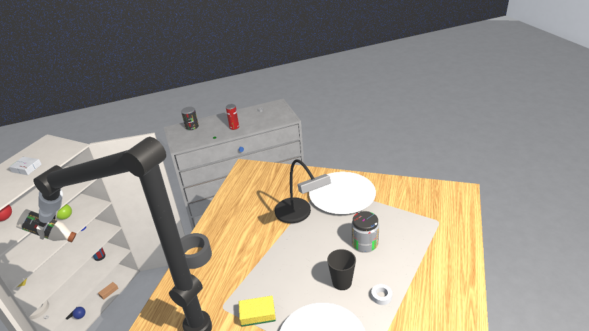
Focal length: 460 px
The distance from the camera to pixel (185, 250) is 1.43 meters.
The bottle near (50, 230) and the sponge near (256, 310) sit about 0.66 meters from each other.
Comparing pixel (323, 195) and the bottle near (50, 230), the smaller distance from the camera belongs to the bottle near (50, 230).
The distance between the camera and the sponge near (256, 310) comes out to 1.20 meters.
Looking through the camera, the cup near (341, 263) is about 1.29 meters away.
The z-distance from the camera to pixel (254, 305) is 1.21 meters.
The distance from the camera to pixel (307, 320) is 1.19 meters.
